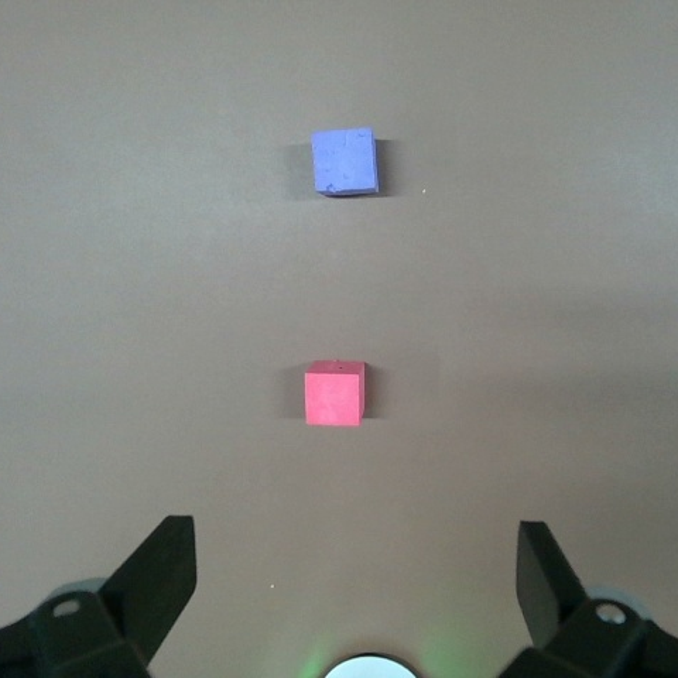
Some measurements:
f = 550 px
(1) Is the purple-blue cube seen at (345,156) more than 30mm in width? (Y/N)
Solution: Y
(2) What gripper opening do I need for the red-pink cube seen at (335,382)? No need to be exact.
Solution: 64mm
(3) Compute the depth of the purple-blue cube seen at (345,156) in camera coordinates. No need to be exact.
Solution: 548mm
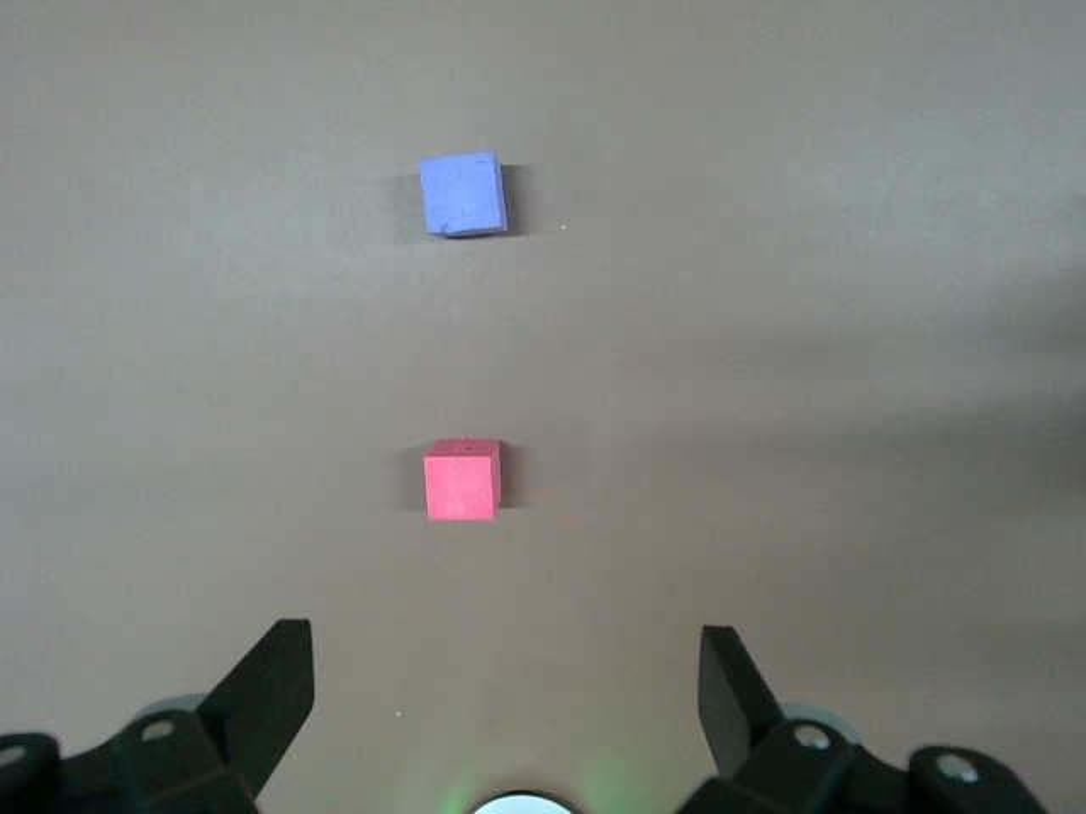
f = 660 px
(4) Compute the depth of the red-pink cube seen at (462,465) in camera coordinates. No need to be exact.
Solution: 579mm
